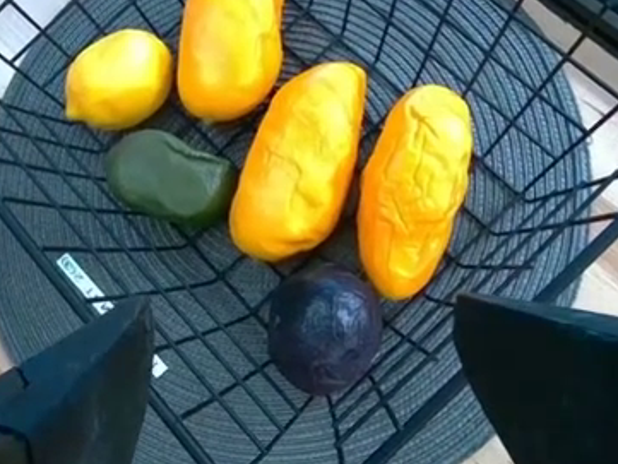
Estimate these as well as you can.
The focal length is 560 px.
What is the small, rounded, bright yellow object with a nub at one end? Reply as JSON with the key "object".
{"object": "lemon"}
how far do I still have to push forward to be even with the green avocado at pixel (168, 178)
[meters] Roughly is fine. Digits only.
0.19
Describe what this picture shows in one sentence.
A black wire basket on a round gray woven mat holds several pieces of fruit, some yellow-orange and wrinkled, one green and one dark purple, with the dark fingers of a gripper at the lower edges.
Is the green avocado at pixel (168, 178) left or right of the gripper, and by how much? [meters] Roughly is fine. Digits only. Use signs: + is left.
0.06
